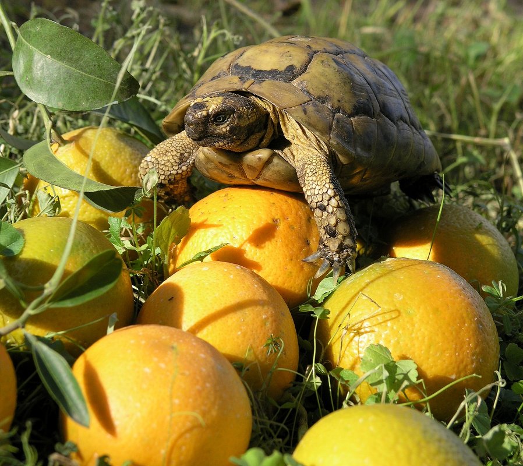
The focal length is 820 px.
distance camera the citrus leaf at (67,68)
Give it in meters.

0.37 m

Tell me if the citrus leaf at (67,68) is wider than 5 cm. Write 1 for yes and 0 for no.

0

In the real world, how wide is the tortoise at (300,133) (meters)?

0.11 m

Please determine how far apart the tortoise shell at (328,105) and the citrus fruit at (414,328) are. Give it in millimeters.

127 mm

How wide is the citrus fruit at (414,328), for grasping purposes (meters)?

0.07 m

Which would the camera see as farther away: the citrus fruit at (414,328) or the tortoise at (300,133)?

The tortoise

